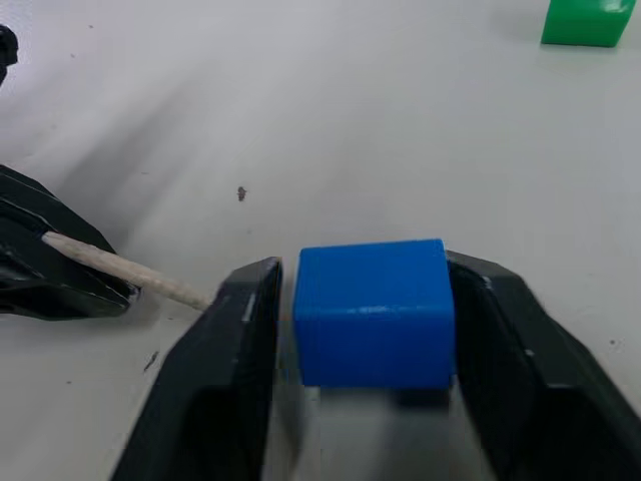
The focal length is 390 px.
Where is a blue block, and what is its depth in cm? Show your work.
Position in the image: (374, 311)
Opposite edges: (293, 315), (454, 315)
Span in pixels = 454 − 293 = 161 px
Physical span ≈ 3.1 cm
Depth = focal length × physical span / span in pixels = 390 × 3.1 / 161 = 7.5 cm
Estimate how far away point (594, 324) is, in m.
0.086
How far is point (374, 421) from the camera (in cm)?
8.3
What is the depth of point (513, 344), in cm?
6.3
